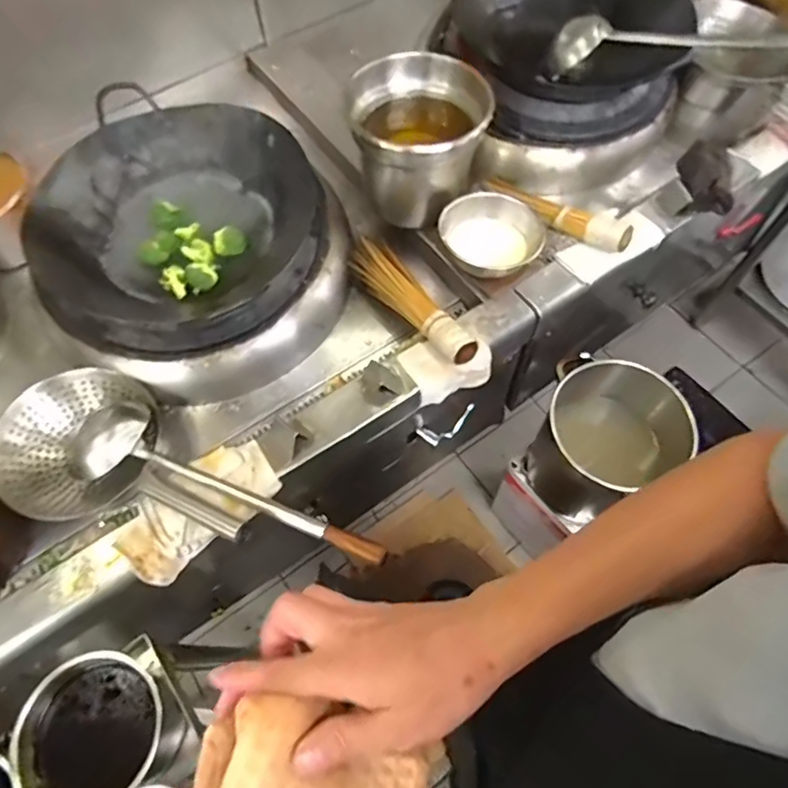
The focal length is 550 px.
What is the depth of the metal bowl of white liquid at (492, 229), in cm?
93.3
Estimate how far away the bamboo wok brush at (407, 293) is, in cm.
89.6
